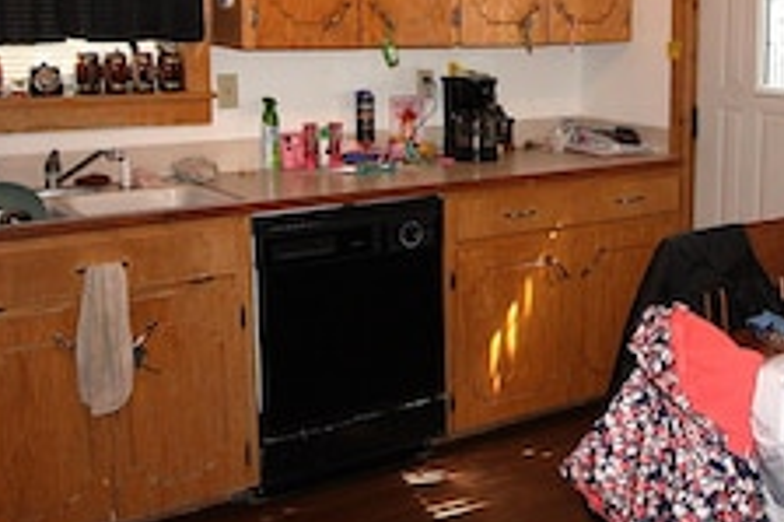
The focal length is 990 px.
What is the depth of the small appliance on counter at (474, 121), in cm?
378.3
